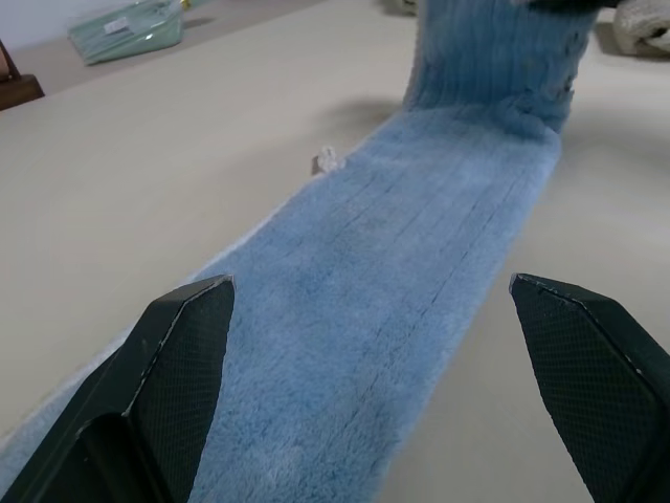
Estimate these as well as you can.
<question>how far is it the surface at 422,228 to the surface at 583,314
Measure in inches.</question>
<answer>5.2</answer>
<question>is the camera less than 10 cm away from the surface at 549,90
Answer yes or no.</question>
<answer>no</answer>
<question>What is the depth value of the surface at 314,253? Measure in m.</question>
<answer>0.193</answer>
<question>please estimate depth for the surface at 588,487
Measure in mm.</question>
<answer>72</answer>
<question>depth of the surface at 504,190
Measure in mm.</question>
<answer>224</answer>
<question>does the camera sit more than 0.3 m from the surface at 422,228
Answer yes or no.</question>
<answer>no</answer>
